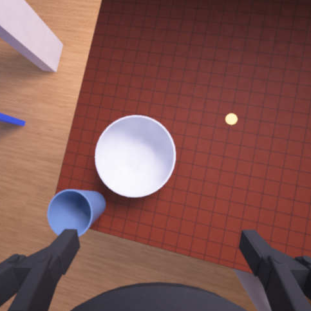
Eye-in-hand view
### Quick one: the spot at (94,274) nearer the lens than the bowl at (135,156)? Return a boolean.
False

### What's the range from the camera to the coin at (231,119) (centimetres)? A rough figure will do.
38

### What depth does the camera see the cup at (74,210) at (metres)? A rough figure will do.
0.38

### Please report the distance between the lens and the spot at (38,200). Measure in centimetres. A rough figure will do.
137

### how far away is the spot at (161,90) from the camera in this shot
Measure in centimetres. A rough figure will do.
41

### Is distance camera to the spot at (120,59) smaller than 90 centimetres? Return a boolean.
True

